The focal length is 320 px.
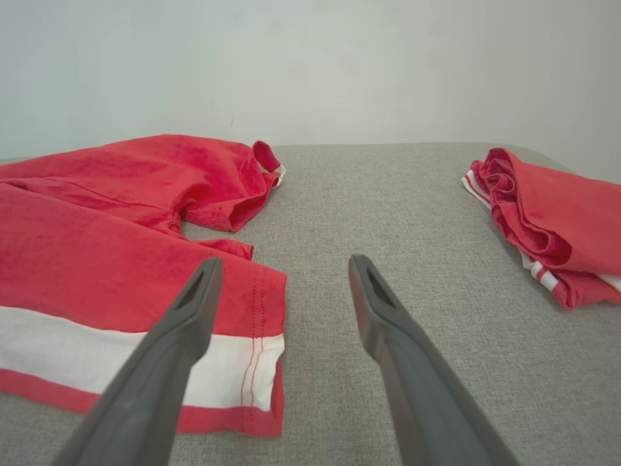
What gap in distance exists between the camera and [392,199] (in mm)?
310

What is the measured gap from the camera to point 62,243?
0.20 meters

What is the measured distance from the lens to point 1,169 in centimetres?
25.7

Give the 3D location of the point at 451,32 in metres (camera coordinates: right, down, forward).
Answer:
(0.239, -0.339, 0.564)

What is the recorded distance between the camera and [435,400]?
0.202ft

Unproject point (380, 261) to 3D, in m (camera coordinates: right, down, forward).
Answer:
(0.052, 0.022, 0.237)

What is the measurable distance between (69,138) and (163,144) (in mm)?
493

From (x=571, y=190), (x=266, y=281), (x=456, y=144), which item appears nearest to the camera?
(x=266, y=281)

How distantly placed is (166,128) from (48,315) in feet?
1.77

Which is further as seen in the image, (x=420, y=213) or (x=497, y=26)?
(x=497, y=26)

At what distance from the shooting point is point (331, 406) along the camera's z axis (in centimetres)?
15.8

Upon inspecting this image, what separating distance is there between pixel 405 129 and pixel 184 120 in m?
0.43

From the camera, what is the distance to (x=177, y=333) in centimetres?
7.4

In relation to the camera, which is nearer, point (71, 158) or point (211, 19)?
point (71, 158)

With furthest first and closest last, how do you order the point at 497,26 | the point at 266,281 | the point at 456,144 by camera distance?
the point at 497,26
the point at 456,144
the point at 266,281

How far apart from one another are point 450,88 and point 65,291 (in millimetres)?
661

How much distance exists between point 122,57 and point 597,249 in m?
0.71

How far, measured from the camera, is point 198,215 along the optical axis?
0.26m

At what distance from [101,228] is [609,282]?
33.5 centimetres

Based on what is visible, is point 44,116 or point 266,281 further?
point 44,116

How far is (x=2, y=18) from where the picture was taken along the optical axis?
20.62 inches

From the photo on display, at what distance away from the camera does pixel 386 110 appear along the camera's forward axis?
0.62 metres

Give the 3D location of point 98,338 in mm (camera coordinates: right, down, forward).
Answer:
(-121, 60, 170)
